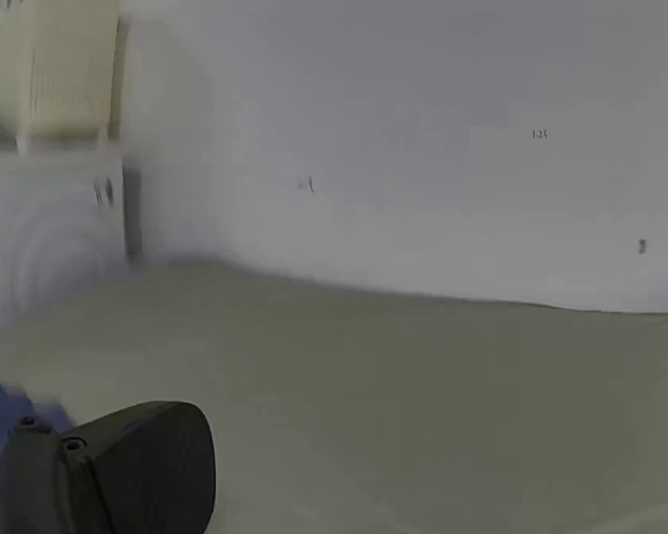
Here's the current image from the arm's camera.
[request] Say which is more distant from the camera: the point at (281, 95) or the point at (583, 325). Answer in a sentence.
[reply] My answer is the point at (281, 95).
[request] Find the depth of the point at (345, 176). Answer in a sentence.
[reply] I'd say 1235 millimeters.
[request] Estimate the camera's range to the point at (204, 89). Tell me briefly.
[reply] Depth: 1315 millimeters.
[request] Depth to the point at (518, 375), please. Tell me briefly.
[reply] Somewhere near 764 millimeters.
